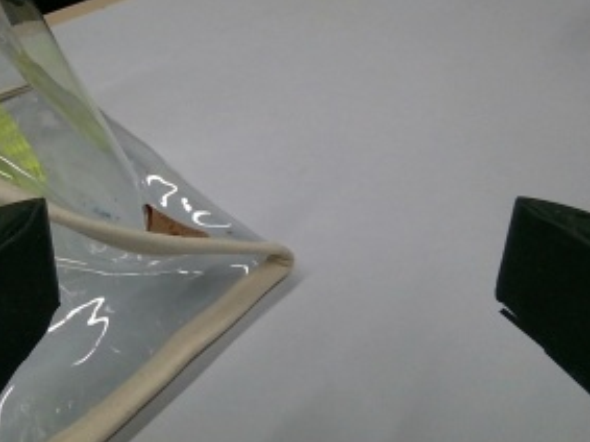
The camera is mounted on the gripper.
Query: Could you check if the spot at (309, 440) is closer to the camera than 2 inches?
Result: No.
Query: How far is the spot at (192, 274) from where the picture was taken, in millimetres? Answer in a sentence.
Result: The spot at (192, 274) sits 181 millimetres from the camera.
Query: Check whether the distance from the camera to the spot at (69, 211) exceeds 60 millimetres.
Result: Yes.
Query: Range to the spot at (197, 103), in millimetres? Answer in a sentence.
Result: The spot at (197, 103) has a depth from the camera of 276 millimetres.
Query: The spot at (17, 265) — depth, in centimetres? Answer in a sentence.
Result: The spot at (17, 265) lies at roughly 7.1 centimetres from the camera.
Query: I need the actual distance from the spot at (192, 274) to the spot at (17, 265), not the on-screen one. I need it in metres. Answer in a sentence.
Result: Measured point to point, the spot at (192, 274) and the spot at (17, 265) are 0.110 metres apart.
